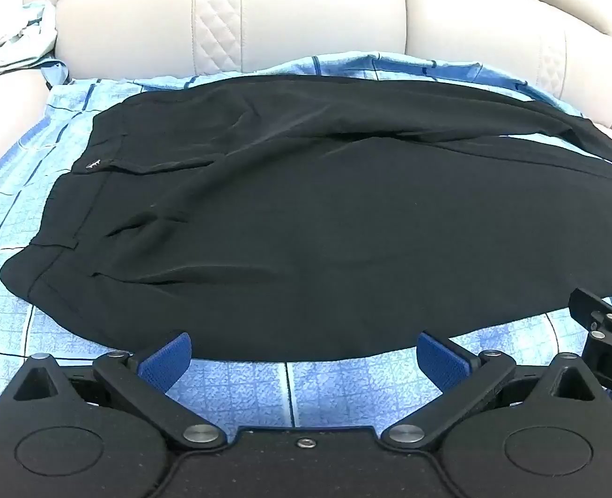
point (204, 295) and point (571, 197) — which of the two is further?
point (571, 197)

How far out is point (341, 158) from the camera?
0.318 metres

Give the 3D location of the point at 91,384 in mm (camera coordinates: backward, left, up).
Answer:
(-79, 60, -38)

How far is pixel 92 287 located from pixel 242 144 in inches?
7.47

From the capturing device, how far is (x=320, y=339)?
221 mm

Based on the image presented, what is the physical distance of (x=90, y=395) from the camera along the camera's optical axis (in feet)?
0.261

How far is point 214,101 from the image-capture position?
0.386m

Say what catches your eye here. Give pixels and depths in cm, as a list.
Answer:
- blue checked sheet (242, 388): 20.4 cm

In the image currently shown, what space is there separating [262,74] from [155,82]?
18.8 centimetres

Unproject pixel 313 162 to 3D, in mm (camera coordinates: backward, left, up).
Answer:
(-313, -6, 79)

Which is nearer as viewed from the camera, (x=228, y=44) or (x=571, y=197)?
(x=571, y=197)

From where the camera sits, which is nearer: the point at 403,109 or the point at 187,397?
the point at 187,397

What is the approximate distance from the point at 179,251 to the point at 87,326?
9.2 cm

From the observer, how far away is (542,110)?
1.440ft

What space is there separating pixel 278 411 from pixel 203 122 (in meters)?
0.313

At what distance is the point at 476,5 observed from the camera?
49.6 centimetres

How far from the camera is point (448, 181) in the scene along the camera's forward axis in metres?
0.313

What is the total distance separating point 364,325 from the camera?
226mm
